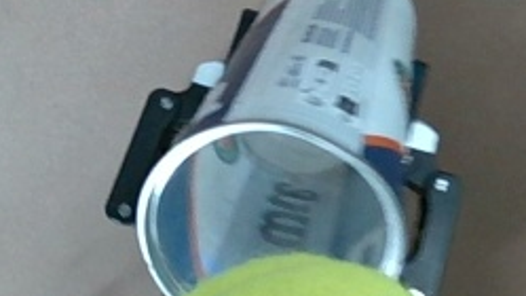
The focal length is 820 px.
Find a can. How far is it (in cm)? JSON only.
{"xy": [288, 163], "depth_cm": 33.2}
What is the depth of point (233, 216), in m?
0.304
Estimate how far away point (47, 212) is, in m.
0.490
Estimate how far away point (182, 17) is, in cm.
42.4
